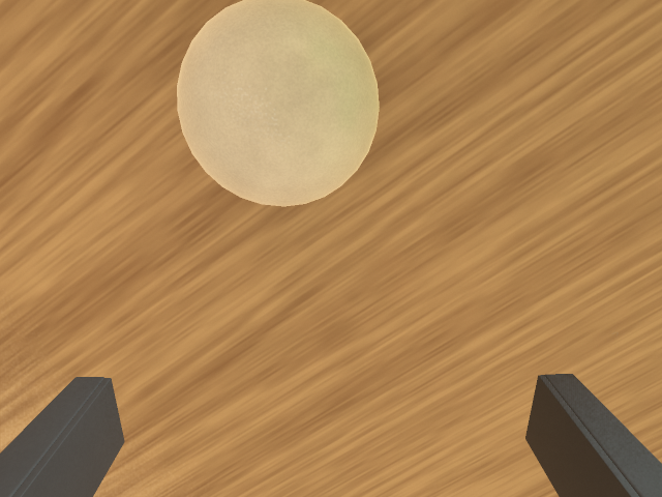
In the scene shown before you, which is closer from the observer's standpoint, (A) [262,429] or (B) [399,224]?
(B) [399,224]

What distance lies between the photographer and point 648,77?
0.173 metres

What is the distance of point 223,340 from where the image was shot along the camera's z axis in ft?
0.686

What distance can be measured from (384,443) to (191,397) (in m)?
0.107

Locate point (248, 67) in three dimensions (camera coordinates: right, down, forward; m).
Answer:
(-0.022, -0.048, 0.111)

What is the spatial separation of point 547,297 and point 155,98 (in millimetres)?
200

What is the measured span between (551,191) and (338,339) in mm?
120

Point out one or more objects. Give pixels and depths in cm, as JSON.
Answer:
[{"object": "ball", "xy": [277, 100], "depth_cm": 11.1}]

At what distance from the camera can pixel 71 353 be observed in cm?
21.0

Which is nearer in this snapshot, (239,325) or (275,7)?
(275,7)

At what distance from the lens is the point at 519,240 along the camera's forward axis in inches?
7.67

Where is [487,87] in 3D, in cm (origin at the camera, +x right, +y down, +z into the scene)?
(6.5, -6.7, 17.4)

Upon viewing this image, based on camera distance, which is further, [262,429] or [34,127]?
[262,429]

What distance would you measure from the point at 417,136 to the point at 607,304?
127mm

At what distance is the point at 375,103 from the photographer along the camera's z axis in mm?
132

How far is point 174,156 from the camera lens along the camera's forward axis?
0.593 feet

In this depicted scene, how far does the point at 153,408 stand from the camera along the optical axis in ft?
0.725

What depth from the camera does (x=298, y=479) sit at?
0.237 m
